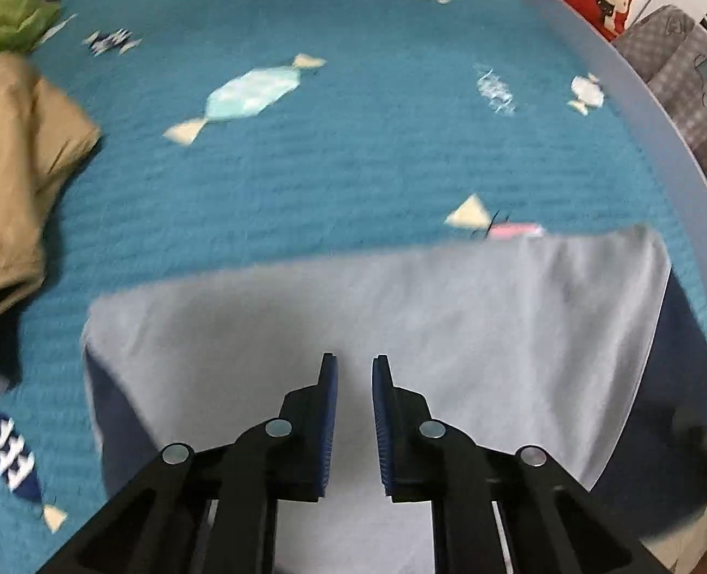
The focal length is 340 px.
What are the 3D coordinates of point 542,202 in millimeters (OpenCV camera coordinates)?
(194, -86, 295)

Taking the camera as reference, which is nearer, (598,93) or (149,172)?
(149,172)

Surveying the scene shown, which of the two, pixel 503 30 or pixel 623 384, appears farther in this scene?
pixel 503 30

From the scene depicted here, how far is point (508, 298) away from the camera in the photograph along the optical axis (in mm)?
246

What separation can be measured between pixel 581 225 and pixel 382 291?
241 mm

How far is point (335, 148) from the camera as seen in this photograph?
0.923 ft

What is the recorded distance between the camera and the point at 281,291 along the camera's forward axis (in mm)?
225

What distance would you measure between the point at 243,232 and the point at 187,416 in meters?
0.141

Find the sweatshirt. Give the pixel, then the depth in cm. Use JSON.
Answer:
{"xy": [408, 300], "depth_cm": 23.9}

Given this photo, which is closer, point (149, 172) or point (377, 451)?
point (377, 451)

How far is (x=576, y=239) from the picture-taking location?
0.274 meters

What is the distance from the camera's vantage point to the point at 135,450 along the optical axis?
174 millimetres

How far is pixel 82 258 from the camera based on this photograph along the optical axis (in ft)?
0.717

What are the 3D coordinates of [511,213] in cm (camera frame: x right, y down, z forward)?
(14.8, -6.9, 28.4)

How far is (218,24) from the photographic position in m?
0.336

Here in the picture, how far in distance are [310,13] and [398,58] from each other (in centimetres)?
16.7

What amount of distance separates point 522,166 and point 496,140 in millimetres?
39

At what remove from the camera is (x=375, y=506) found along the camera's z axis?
185 millimetres
